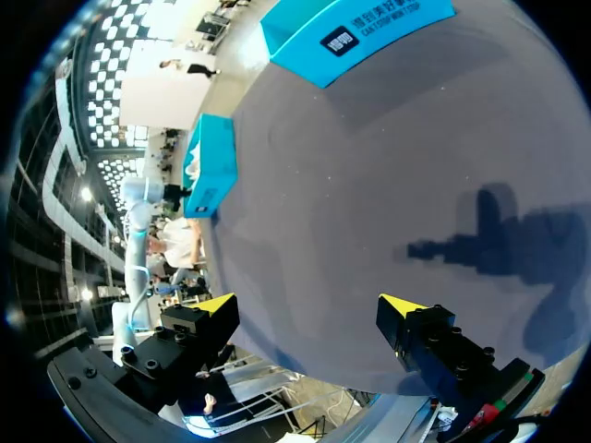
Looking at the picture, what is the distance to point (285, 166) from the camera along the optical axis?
17.12 inches

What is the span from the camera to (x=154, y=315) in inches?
161.49

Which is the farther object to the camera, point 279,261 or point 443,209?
point 279,261

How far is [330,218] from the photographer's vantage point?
35.2 cm

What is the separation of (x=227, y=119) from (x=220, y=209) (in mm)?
378

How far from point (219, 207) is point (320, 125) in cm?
58.0

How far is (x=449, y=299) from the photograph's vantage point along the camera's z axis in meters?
0.206

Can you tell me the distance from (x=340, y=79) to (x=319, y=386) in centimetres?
230.3

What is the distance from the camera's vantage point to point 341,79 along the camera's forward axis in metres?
0.307

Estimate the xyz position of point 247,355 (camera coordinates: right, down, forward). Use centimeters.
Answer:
(-109.3, 229.4, 277.8)

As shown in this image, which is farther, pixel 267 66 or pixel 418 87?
pixel 267 66

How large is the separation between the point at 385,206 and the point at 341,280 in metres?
0.154

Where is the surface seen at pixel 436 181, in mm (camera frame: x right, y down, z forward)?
(174, -62, 218)

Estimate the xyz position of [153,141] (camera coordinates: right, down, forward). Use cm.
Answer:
(-624.1, -344.2, 540.4)

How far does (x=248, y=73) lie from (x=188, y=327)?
11.720 feet

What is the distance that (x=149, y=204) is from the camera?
1.867ft

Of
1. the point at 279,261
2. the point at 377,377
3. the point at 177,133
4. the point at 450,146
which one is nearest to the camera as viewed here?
the point at 450,146

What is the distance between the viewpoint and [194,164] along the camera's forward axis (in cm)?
73.0

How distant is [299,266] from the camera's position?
16.41 inches

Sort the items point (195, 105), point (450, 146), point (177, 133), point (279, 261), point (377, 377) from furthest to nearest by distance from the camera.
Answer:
1. point (177, 133)
2. point (195, 105)
3. point (279, 261)
4. point (377, 377)
5. point (450, 146)

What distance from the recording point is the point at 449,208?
20.8 cm

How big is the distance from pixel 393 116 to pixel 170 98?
6550 mm
